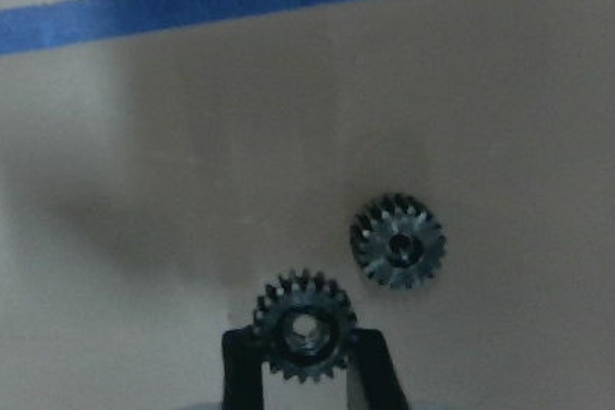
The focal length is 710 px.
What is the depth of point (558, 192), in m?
0.19
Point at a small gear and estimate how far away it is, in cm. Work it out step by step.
Position in the image: (398, 240)
Edge pixels: (368, 204), (426, 278)
Size in the image = sqrt((426 - 368)^2 + (278 - 204)^2) = 94 px
Real size ≈ 2.4 cm
Distance from the camera = focal length * real size / size in the image = 710 * 2.4 / 94 = 18.1 cm
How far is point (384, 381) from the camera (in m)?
0.14
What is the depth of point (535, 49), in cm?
17.9
